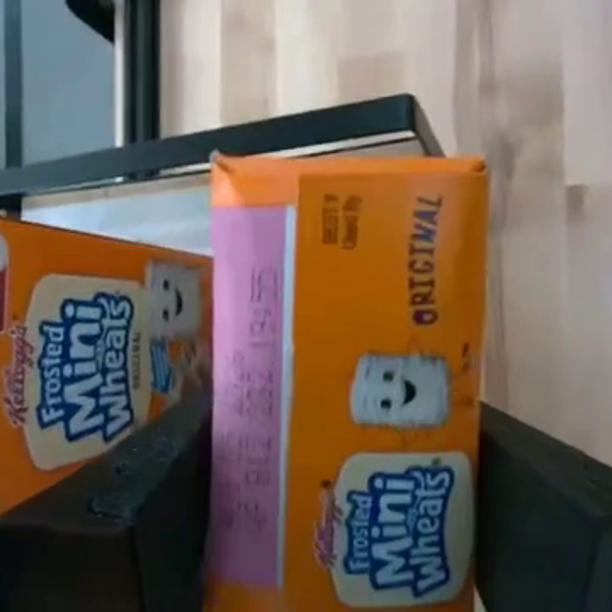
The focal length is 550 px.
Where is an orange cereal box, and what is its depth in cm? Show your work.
Location: (349, 237)
Edge pixels: (215, 383), (478, 387)
Size in the image = √((478 - 215)² + (387 - 383)²) = 263 px
Real size ≈ 3.7 cm
Depth = focal length · real size / size in the image = 550 · 3.7 / 263 = 7.7 cm
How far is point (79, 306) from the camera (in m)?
0.147
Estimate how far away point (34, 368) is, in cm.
13.4
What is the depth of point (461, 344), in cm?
7.6
